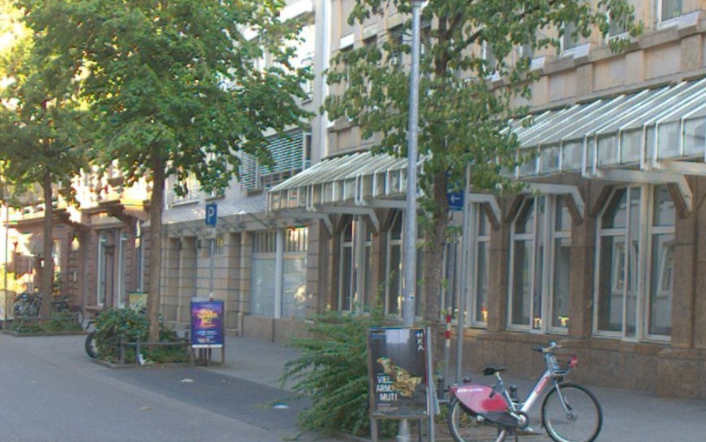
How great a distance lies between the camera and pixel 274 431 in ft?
54.4

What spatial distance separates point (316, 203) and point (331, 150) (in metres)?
3.95

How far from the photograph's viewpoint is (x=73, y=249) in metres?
60.3

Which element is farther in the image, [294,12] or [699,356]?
[294,12]

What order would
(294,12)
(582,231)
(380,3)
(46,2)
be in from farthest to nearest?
(294,12) → (46,2) → (582,231) → (380,3)

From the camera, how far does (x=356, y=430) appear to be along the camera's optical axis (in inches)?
602

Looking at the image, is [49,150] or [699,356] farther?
[49,150]

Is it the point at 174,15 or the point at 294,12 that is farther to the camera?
the point at 294,12

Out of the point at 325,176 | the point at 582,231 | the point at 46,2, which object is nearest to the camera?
the point at 582,231

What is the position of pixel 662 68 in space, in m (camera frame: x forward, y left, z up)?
(20.98, -4.53, 2.11)

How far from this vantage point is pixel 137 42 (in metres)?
27.8

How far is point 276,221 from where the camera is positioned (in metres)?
37.6

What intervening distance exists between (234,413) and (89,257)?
40.4m

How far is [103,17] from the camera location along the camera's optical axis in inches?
1087

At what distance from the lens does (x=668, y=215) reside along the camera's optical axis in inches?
844

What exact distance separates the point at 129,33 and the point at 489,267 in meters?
9.35

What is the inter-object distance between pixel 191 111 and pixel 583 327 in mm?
9292

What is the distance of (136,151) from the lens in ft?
87.8

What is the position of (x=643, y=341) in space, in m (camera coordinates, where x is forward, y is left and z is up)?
(21.09, -4.33, -1.71)

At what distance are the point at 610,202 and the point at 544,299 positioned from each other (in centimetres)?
225

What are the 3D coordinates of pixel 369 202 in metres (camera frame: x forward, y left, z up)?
(27.70, -0.33, 0.35)

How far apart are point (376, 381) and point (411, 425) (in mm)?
557

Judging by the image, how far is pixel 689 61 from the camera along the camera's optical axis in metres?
20.2
